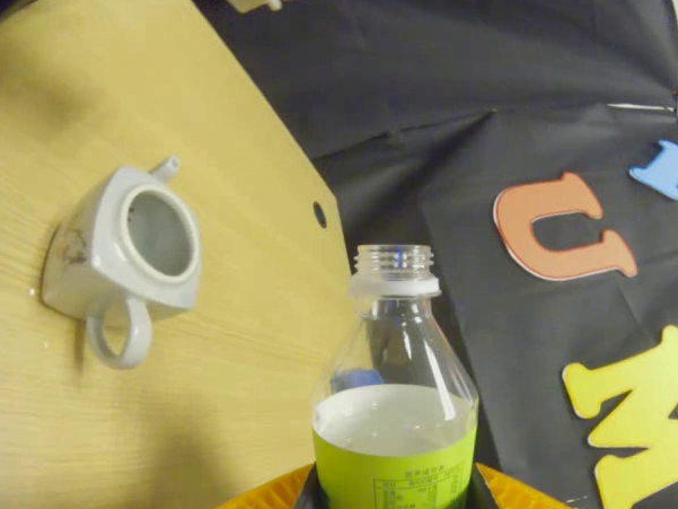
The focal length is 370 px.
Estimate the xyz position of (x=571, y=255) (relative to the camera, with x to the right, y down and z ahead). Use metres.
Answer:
(0.493, -0.015, 0.664)

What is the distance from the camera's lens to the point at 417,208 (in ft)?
2.767

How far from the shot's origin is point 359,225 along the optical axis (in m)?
0.877

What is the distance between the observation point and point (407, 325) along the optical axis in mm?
111

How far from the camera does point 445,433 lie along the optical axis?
0.092 meters

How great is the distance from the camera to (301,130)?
0.980 meters

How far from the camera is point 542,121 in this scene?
0.940 meters

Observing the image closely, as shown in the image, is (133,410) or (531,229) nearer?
(133,410)

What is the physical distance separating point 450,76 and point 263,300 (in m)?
0.892

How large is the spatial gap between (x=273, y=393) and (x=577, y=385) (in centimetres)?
52.5

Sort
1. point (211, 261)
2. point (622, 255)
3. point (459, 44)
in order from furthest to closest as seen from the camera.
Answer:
point (459, 44), point (622, 255), point (211, 261)

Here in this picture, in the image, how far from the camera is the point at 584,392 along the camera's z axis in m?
0.485

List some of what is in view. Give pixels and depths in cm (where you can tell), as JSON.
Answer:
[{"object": "water bottle", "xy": [395, 427]}, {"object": "wooden table", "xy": [15, 427]}, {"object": "teapot", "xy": [125, 255], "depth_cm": 14.1}]

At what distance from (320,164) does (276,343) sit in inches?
31.15

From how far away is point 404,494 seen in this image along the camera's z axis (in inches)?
3.42

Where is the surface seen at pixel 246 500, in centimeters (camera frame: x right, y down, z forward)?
(-3.6, 8.9, 9.2)

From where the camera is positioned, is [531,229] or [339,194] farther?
[339,194]

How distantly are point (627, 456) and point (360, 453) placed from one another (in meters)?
0.648
